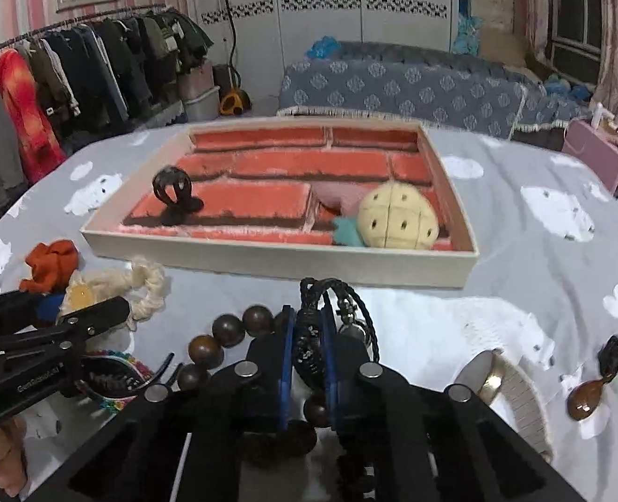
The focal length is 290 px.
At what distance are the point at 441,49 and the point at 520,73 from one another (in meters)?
0.938

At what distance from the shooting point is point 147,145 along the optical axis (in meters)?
0.430

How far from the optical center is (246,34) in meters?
2.600

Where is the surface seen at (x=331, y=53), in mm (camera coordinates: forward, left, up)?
(2108, -205, 1727)

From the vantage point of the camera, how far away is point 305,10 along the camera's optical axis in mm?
2359

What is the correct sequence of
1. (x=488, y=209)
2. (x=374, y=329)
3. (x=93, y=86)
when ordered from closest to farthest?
(x=374, y=329)
(x=488, y=209)
(x=93, y=86)

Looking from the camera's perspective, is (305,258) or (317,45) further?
(317,45)

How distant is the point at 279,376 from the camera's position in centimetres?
7.4

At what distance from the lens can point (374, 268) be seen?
0.181m

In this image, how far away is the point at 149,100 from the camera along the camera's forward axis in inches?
61.86

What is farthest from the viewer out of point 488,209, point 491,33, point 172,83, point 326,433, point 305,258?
point 491,33

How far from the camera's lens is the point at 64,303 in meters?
0.145

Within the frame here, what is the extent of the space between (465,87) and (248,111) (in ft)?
7.703

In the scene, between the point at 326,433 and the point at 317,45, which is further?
the point at 317,45

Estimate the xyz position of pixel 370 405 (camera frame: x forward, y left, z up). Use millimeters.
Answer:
(65, -16, -40)

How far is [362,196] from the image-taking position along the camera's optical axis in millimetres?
228

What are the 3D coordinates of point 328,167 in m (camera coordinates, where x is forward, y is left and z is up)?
(0.313, -0.022, 0.093)

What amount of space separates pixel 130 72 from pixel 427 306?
1986 mm

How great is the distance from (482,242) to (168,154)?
38.0 centimetres

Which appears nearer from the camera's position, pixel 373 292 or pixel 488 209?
pixel 373 292

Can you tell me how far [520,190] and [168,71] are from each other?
233.2 cm

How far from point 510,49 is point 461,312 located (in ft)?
12.232

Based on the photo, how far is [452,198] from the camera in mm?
215
